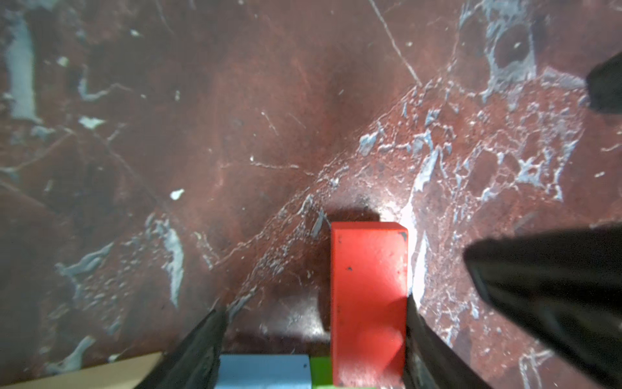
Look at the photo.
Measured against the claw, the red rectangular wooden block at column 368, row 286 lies right.
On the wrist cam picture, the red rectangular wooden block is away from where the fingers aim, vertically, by 1.9 centimetres up.
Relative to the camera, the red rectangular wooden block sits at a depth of 8.5 centimetres.
